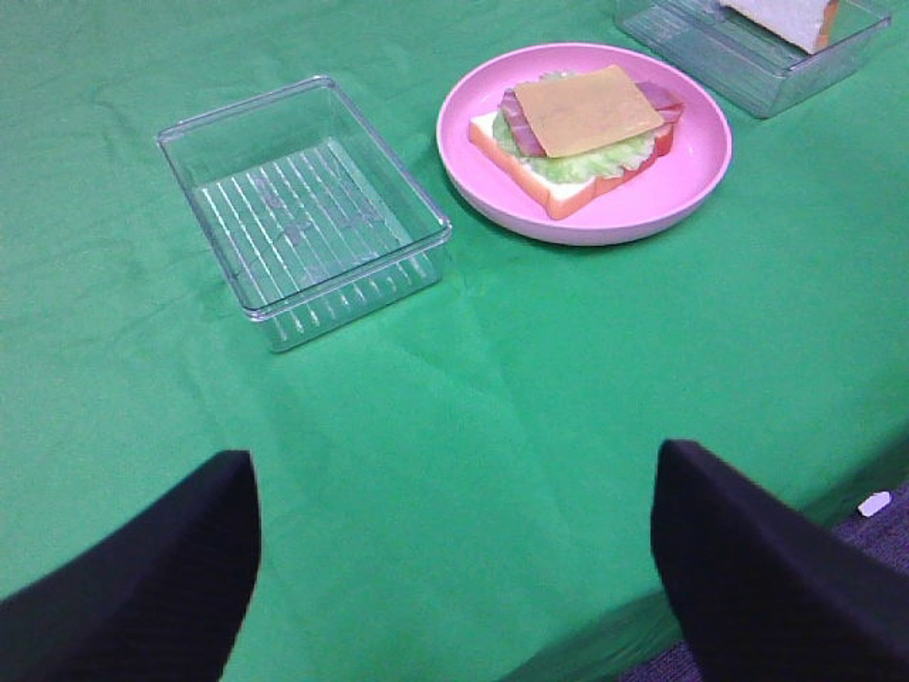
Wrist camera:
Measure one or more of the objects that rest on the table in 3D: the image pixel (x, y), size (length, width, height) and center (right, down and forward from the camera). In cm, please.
- clear plastic tray: [314, 225]; [19.5, 13.3, 5.1]; [-10.1, -9.4, 47.1] cm

